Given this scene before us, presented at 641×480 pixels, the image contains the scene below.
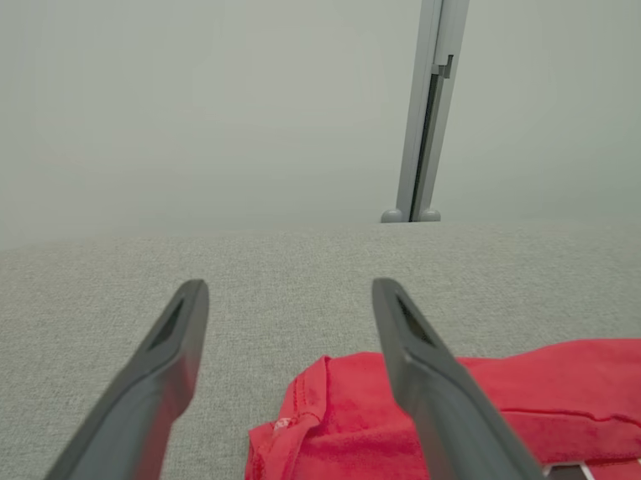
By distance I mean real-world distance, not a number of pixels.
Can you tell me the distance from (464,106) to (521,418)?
0.632 metres

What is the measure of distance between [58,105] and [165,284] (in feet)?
1.647

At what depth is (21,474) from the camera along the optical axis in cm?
18.7

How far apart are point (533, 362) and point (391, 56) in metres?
0.577

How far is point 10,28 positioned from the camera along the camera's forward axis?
59.1 cm

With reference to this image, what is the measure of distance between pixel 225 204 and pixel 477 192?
474 mm

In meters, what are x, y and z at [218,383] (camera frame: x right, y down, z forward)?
(-0.061, 0.086, 0.238)

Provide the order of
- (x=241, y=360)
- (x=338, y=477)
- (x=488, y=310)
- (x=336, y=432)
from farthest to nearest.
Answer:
(x=488, y=310)
(x=241, y=360)
(x=336, y=432)
(x=338, y=477)

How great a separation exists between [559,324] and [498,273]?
0.226 feet

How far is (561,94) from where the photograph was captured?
28.33 inches

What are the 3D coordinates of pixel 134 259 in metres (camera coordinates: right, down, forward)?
(-0.174, 0.018, 0.379)

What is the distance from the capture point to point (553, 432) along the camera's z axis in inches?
7.42

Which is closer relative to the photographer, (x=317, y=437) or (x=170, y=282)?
(x=317, y=437)

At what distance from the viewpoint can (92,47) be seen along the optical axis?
61.7 centimetres

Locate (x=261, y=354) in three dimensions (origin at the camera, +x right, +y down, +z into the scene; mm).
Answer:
(-38, 74, 260)

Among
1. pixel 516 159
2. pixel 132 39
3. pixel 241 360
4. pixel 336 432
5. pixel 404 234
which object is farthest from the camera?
pixel 516 159

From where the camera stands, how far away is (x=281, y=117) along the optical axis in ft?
2.291

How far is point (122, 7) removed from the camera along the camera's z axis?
23.56 inches

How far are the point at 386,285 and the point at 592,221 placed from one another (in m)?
0.463

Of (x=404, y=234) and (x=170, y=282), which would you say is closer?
(x=170, y=282)

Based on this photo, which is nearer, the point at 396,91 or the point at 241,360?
the point at 241,360

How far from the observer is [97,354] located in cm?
26.0

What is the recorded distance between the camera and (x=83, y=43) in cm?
61.4
